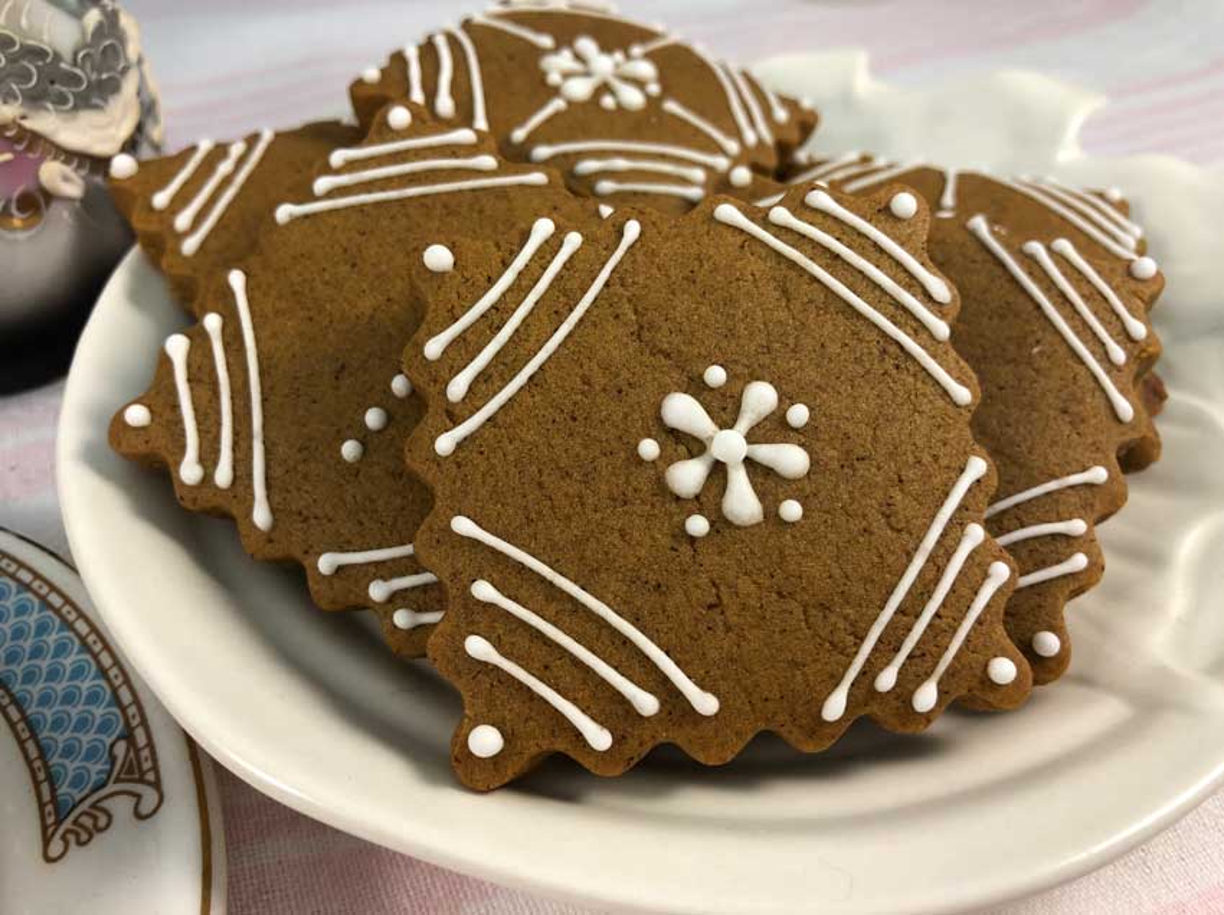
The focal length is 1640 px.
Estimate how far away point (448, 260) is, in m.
0.21
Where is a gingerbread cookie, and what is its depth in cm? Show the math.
Location: (703, 484)
Opposite edges: (409, 463), (988, 493)
Span in pixels = sqrt((988 - 409)^2 + (493 - 463)^2) = 580 px
Physical span: about 7.3 cm
Distance = focal length * physical span / span in pixels = 1640 * 7.3 / 580 = 20.6 cm
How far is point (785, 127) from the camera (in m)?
0.28
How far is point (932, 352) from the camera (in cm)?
21.3
